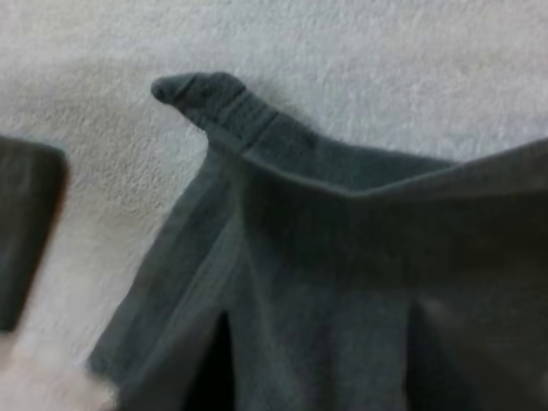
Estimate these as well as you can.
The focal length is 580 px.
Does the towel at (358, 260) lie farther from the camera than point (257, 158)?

no

